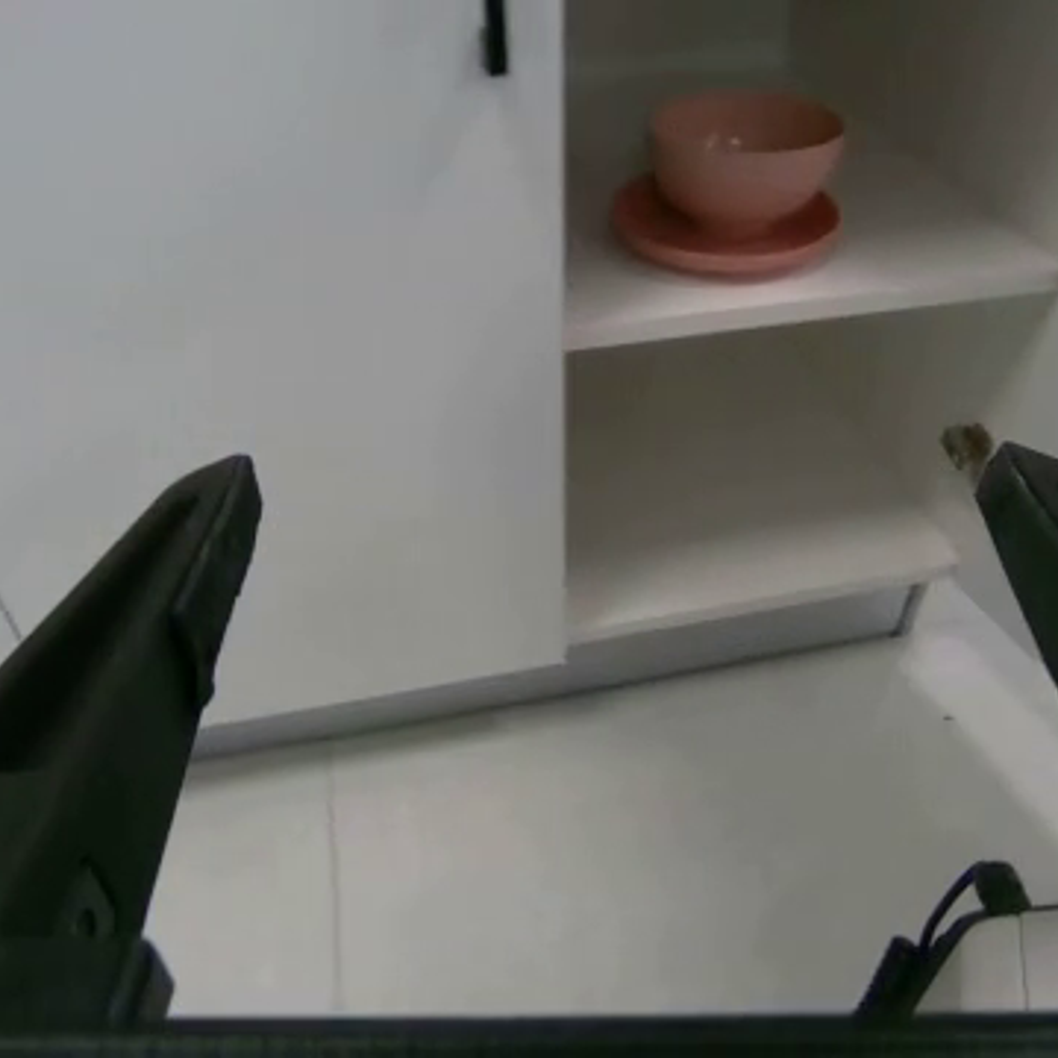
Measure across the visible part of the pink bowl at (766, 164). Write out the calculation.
Real span ≈ 12.2 cm
Opposite edges: (656, 164), (836, 164)
Span in the image = 836 − 656 = 180 px
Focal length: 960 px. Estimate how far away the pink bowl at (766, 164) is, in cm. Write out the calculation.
Depth = focal length × real span / span in the image = 960 × 12.2 / 180 = 65.1 cm
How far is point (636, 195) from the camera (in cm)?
70.1
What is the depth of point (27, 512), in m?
0.579
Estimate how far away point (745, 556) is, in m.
0.849
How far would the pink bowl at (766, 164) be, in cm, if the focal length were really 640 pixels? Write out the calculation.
Depth = focal length × real span / span in the image = 640 × 12.2 / 180 = 43.4 cm
